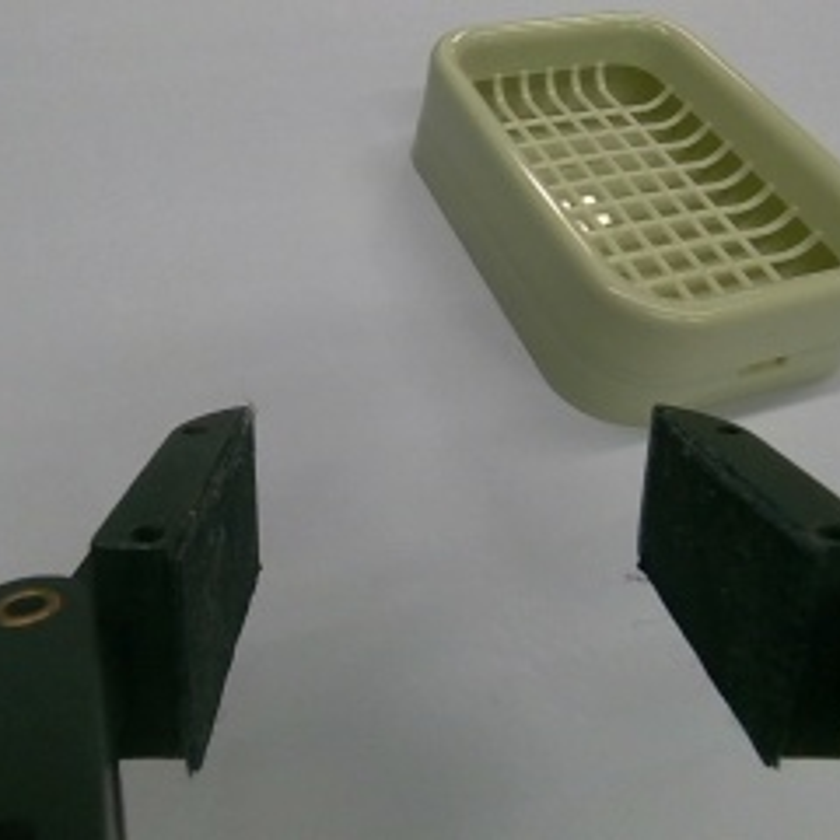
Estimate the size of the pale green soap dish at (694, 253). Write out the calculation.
Physical size ≈ 13.0 cm
Edge pixels: (437, 45), (812, 377)
Size in pixels = √((812 - 437)² + (377 - 45)²) = 501 px
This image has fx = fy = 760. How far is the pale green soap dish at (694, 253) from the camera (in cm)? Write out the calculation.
Distance = focal length · physical size / size in pixels = 760 · 13.0 / 501 = 19.7 cm
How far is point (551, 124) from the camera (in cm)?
21.7
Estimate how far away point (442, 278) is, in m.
0.199
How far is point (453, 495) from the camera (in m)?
0.159
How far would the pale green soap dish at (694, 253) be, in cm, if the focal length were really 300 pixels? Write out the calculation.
Distance = focal length · physical size / size in pixels = 300 · 13.0 / 501 = 7.8 cm
